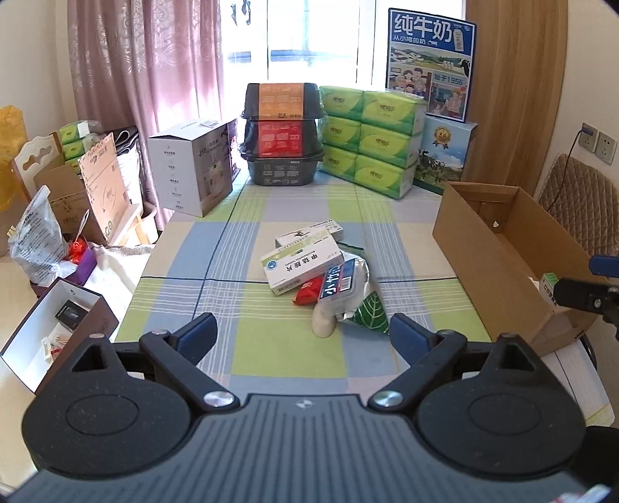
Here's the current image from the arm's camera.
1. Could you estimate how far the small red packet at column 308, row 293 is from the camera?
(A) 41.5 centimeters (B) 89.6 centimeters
(A) 41.5 centimeters
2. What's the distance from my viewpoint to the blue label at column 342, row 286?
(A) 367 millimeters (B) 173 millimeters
(A) 367 millimeters
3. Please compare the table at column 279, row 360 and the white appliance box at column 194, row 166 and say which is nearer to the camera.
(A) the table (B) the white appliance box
(A) the table
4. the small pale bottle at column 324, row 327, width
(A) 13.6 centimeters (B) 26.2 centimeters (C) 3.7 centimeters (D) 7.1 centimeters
(C) 3.7 centimeters
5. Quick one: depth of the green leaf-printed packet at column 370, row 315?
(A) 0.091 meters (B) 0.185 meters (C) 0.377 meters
(C) 0.377 meters
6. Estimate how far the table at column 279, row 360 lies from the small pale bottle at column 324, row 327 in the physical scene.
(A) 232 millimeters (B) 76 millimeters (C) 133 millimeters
(B) 76 millimeters
